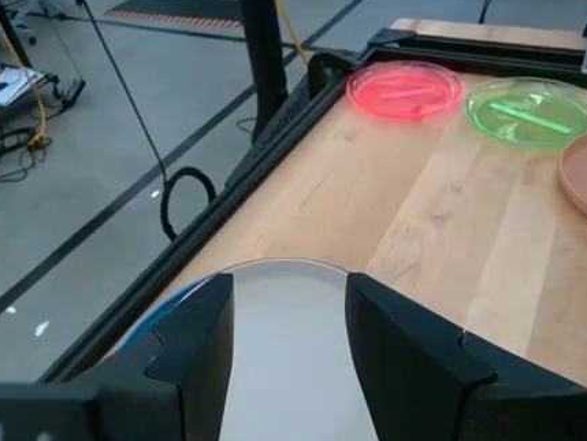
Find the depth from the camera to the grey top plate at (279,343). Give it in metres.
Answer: 0.367 m
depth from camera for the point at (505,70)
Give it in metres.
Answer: 0.653 m
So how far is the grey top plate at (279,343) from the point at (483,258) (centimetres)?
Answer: 20.8 cm
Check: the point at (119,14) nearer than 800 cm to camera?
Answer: yes
